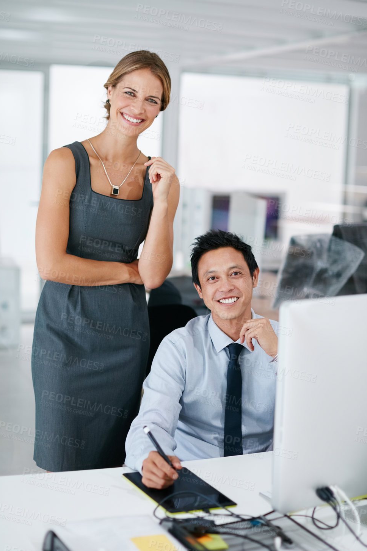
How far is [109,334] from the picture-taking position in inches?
86.6

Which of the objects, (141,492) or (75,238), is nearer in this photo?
(141,492)

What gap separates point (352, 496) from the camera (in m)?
1.24

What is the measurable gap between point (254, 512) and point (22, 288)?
5.89 ft

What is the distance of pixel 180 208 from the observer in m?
3.11

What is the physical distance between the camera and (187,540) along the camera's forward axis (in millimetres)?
1139

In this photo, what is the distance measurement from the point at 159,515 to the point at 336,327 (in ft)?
1.70

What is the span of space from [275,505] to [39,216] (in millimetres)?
1303

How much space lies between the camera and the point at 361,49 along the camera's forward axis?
139 inches

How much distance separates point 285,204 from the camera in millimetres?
3435

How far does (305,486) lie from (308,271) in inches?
95.3

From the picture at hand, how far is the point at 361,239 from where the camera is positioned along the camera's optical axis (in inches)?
135

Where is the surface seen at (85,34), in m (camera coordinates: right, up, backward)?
(-0.43, 1.06, -2.80)

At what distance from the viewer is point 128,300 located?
2.24m

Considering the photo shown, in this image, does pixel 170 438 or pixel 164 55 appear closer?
pixel 170 438

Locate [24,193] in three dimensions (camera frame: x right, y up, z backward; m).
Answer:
(-0.69, 0.35, -2.77)

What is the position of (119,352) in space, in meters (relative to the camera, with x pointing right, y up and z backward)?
(-0.22, -0.27, -2.23)

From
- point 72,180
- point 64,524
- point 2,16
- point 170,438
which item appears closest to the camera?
point 64,524

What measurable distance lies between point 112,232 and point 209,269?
370 millimetres

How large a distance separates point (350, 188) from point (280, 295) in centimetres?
75

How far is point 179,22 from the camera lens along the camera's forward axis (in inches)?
117

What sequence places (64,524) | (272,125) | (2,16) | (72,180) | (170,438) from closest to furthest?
(64,524) → (170,438) → (72,180) → (2,16) → (272,125)

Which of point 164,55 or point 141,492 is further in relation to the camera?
point 164,55
